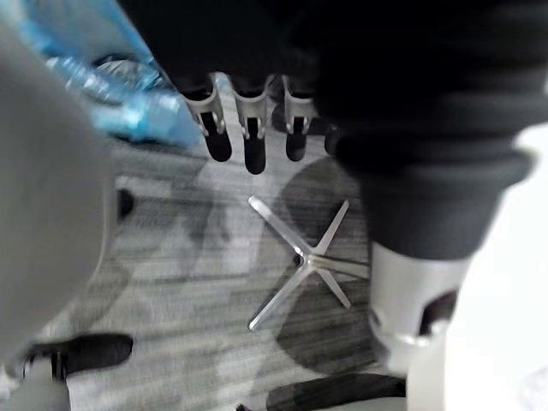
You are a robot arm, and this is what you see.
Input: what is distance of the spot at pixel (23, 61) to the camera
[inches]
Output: 4.8 in
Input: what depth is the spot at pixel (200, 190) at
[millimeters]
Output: 614 mm
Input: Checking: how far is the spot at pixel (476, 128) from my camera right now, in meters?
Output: 0.044 m
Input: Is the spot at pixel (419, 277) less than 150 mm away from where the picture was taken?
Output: yep
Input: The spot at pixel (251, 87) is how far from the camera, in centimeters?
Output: 11.6 cm
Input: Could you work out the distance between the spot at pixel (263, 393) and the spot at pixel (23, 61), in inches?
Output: 30.7 in
